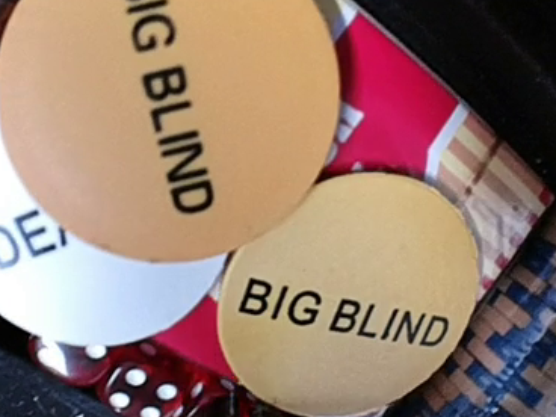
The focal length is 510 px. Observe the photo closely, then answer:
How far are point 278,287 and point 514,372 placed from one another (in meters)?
0.051

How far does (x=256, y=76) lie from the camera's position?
6.9 cm

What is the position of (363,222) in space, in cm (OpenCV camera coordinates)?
(1.4, 0.2, 8.3)

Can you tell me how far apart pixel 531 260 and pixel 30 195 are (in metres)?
0.093

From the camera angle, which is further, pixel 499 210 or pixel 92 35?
pixel 499 210

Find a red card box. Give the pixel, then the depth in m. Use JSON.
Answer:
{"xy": [410, 109], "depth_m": 0.081}

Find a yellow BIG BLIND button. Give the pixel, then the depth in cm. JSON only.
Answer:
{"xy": [349, 295], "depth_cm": 8.6}

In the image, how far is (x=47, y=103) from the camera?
64mm

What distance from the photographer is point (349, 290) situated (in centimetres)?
8.6

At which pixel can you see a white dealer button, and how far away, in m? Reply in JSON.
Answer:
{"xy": [47, 253], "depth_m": 0.074}

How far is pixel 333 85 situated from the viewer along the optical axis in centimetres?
7.2

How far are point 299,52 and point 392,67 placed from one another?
18 millimetres

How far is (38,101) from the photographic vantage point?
0.209ft

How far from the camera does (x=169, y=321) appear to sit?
8.1cm

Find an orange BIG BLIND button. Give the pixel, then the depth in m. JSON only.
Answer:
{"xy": [168, 91], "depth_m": 0.067}

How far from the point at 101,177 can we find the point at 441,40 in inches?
2.20

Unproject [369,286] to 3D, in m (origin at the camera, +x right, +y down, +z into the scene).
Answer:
(0.016, 0.013, 0.086)

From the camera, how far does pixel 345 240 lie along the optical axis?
0.083 meters

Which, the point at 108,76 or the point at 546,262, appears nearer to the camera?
the point at 108,76

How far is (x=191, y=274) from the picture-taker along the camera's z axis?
0.079m
